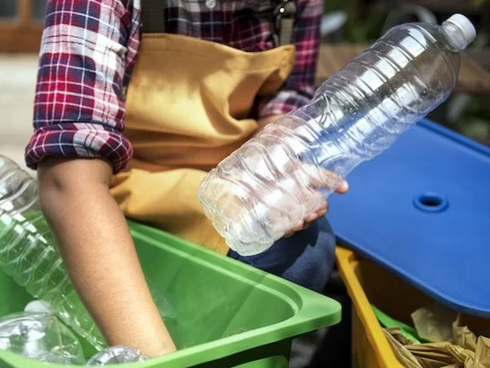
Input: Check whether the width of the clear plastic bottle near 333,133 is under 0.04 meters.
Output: No
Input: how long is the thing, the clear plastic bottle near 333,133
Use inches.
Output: ~13.4 inches
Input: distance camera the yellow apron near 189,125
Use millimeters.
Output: ~1323 millimeters
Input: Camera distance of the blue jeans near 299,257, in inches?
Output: ~52.5 inches
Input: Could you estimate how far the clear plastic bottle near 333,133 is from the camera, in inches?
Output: ~53.3 inches
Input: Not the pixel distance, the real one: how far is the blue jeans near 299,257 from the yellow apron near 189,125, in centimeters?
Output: ~17.7 centimeters
